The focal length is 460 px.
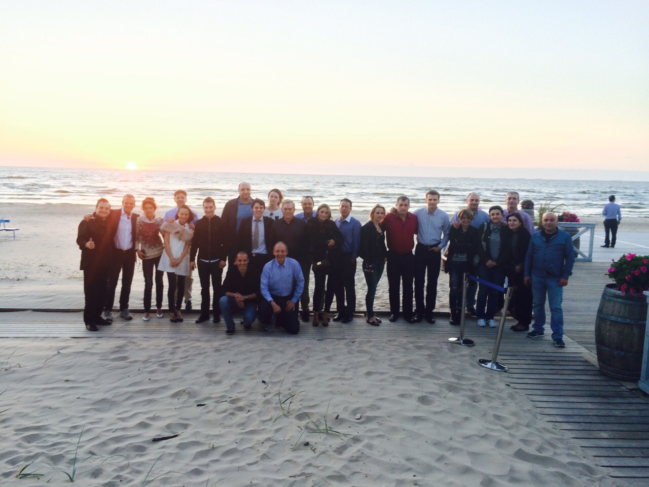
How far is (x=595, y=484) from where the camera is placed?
3.16 m

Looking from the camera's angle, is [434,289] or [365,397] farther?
[434,289]

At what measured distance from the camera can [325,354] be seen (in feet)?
17.6

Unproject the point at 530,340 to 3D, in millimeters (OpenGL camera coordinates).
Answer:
(2675, -1263, -5945)

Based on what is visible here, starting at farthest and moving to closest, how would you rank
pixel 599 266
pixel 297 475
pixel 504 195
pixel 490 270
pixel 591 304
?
pixel 504 195, pixel 599 266, pixel 591 304, pixel 490 270, pixel 297 475

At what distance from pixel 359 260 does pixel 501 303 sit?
5514 millimetres

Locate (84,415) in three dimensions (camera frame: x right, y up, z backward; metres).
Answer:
(-2.07, -1.48, -3.93)

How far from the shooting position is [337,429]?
3.75 meters

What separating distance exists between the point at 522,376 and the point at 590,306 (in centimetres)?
355

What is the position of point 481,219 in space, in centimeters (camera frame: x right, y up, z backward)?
(226, 34, -659)

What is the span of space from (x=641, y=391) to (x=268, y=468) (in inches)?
148

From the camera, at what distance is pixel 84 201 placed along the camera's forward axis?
31875mm

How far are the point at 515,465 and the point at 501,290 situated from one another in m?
2.35

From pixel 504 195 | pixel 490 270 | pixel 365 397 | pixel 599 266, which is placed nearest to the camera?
pixel 365 397

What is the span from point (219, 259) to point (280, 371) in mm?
2121

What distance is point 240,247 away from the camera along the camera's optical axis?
6.41 metres

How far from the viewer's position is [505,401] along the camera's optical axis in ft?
14.1

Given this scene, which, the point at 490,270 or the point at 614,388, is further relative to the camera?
the point at 490,270

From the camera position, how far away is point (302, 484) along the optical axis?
308 centimetres

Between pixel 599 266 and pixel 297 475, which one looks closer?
pixel 297 475

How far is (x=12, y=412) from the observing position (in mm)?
3924

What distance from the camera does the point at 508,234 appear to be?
618cm

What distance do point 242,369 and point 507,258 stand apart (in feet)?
12.4
